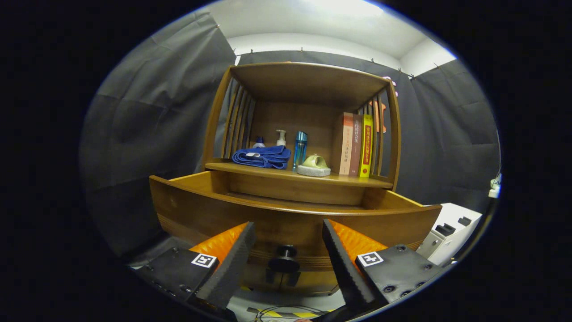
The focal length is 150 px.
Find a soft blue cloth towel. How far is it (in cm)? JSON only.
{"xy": [271, 157], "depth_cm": 48.8}
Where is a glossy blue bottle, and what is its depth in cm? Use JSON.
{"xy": [300, 135], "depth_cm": 65.4}
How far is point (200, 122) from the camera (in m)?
0.880
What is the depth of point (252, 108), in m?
0.682
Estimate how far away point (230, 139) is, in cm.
52.9
